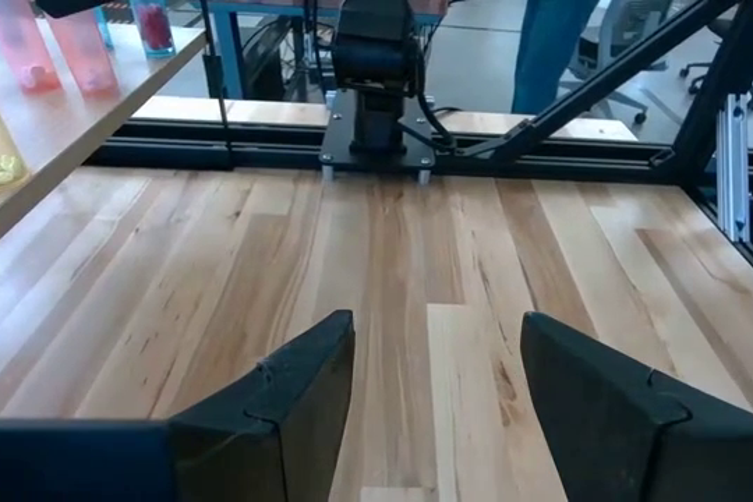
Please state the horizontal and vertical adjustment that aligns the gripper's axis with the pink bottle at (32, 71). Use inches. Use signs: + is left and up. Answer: 9.4, 2.6
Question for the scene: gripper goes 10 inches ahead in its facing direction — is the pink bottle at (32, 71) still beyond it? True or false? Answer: False
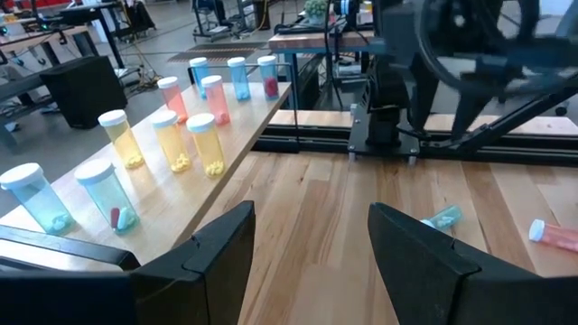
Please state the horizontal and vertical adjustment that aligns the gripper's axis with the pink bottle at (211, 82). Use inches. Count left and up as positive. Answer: 4.4, 1.1
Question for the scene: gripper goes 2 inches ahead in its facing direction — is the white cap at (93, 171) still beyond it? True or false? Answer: True
